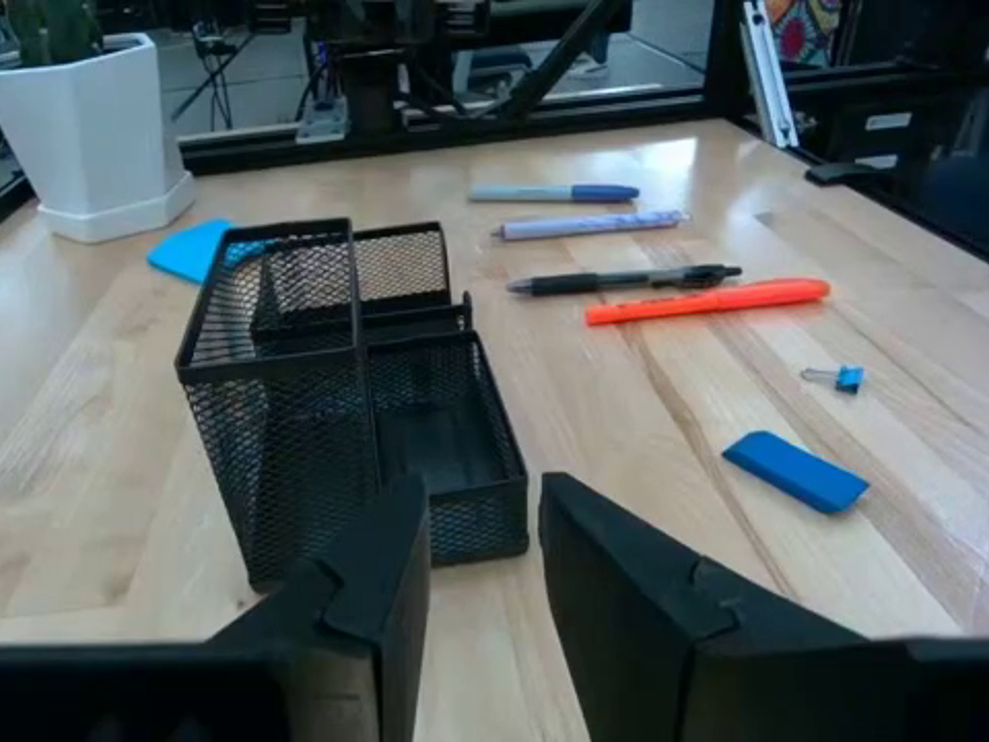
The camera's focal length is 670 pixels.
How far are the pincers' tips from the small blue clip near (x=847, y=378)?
0.306 m
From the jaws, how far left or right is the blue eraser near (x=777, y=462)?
0.146 m right
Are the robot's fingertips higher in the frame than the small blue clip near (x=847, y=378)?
No
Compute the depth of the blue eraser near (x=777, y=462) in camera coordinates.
0.286 m
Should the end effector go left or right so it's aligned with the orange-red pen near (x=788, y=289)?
Right
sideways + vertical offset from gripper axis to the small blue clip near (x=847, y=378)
0.207 m right / 0.059 m down
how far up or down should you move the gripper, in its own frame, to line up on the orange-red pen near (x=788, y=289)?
0.031 m down
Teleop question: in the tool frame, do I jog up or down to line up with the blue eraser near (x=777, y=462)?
Down
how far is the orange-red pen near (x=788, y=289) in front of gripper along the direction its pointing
0.299 m
